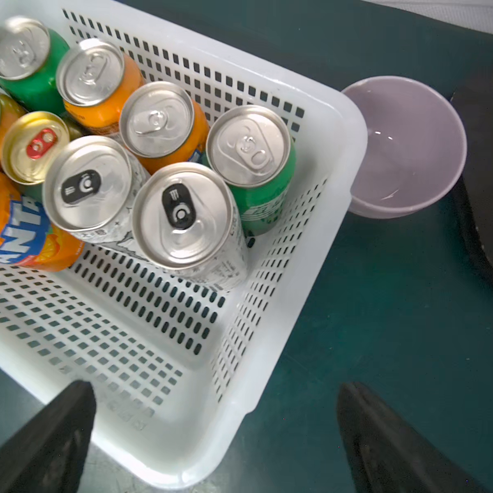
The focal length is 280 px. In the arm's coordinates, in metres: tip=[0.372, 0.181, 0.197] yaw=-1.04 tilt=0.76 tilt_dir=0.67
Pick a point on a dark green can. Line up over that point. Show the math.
Dark green can: pixel (25, 52)
Going straight down, the gripper lands at: (229, 364)
Offset right in the picture ≈ -0.160 m
Offset up in the picture ≈ 0.221 m
Picture right, in the arm's axes = (cos(yaw), sin(yaw)) = (cos(-1.04), sin(-1.04)) = (0.506, -0.862)
Picture up, in the arm's axes = (-sin(yaw), cos(yaw)) = (0.862, 0.506)
Move = offset right × picture right + offset up × picture up = -0.160 × (0.506, -0.862) + 0.221 × (0.862, 0.506) = (0.110, 0.250) m
Goal = tip + move = (0.372, 0.181) + (0.110, 0.250) = (0.482, 0.431) m
Length of the move = √(0.110² + 0.250²) = 0.273 m
Lined up to begin with (within 0.02 m)? 0.273 ≥ 0.02, so no
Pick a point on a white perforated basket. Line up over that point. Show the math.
White perforated basket: pixel (176, 348)
Going straight down, the gripper lands at: (229, 364)
Offset right in the picture ≈ -0.058 m
Offset up in the picture ≈ 0.005 m
Picture right, in the arm's axes = (cos(yaw), sin(yaw)) = (cos(-1.04), sin(-1.04)) = (0.506, -0.862)
Picture up, in the arm's axes = (-sin(yaw), cos(yaw)) = (0.862, 0.506)
Move = offset right × picture right + offset up × picture up = -0.058 × (0.506, -0.862) + 0.005 × (0.862, 0.506) = (-0.025, 0.053) m
Goal = tip + move = (0.372, 0.181) + (-0.025, 0.053) = (0.347, 0.234) m
Length of the move = √((-0.025)² + 0.053²) = 0.059 m
Lined up to begin with (within 0.02 m)? 0.059 ≥ 0.02, so no
